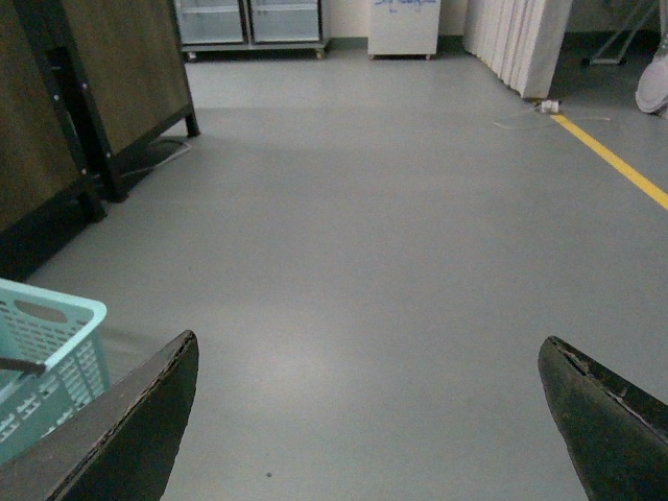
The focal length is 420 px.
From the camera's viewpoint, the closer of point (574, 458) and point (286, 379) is point (574, 458).
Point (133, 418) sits 0.071 m from the camera.
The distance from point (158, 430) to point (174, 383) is 0.009 m.
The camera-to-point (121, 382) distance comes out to 0.076 m.
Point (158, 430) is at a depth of 0.079 m.
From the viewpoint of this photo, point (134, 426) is 0.071 m away.
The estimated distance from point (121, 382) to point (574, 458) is 0.093 m.
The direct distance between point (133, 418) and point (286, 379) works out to 0.682 m.
